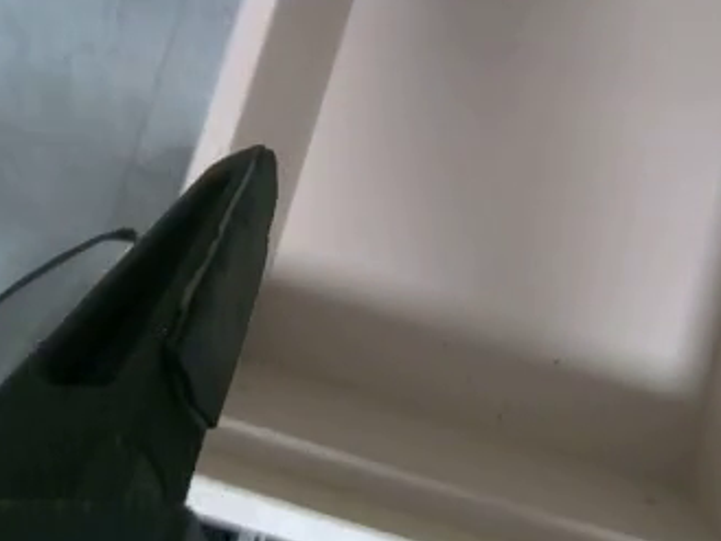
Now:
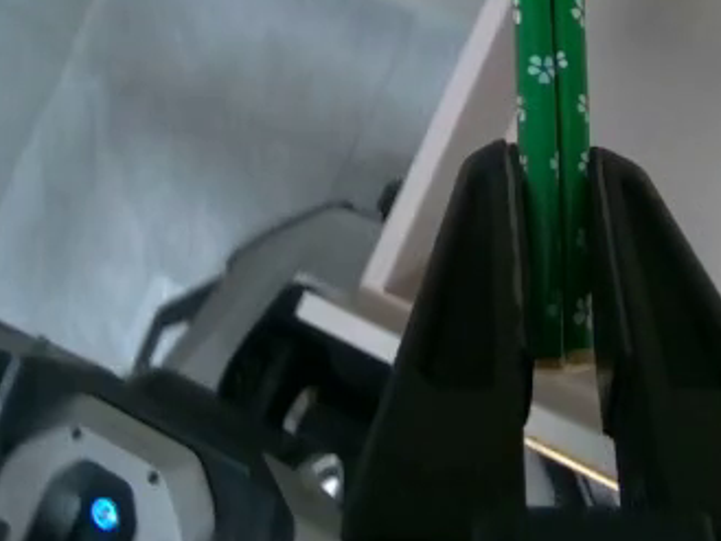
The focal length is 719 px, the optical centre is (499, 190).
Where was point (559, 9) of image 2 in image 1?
moved
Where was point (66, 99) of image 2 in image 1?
out of view
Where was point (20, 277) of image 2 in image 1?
out of view
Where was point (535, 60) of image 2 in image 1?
moved
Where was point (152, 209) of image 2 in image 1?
out of view
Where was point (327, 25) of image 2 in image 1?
out of view
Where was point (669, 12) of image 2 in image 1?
out of view
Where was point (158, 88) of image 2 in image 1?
out of view
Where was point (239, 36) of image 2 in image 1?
out of view
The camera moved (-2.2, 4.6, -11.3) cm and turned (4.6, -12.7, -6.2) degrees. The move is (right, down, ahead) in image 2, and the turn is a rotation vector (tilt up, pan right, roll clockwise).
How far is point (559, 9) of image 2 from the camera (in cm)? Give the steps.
Same point in image 1: it moved, so can't triangulate
Depth by eye: about 14.0 cm
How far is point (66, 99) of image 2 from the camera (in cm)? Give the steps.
Same point in image 1: out of view, so can't triangulate
Depth by eye: about 120.9 cm
